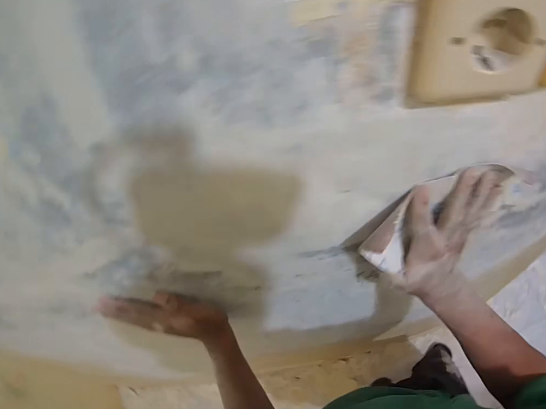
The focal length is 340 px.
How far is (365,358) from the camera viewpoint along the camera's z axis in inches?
52.27

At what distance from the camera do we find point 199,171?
0.187 m

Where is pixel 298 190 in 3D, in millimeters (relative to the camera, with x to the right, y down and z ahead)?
(17, -9, 218)

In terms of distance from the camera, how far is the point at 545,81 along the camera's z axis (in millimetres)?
135

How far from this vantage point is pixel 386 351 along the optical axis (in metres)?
1.325

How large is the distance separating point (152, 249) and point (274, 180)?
125 mm

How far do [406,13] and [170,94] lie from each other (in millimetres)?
109

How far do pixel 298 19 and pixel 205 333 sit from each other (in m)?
0.344

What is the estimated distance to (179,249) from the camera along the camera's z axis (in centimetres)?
26.2

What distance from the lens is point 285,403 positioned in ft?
4.393

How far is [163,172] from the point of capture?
18.3 centimetres

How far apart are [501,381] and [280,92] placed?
0.412 m

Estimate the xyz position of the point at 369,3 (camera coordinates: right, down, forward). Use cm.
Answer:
(3.6, -8.1, 11.4)

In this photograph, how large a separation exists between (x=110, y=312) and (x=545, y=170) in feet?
1.717

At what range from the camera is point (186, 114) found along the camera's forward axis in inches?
5.95

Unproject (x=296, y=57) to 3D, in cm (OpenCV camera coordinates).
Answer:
(0.9, -6.3, 13.5)

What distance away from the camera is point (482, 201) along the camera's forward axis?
10.20 inches
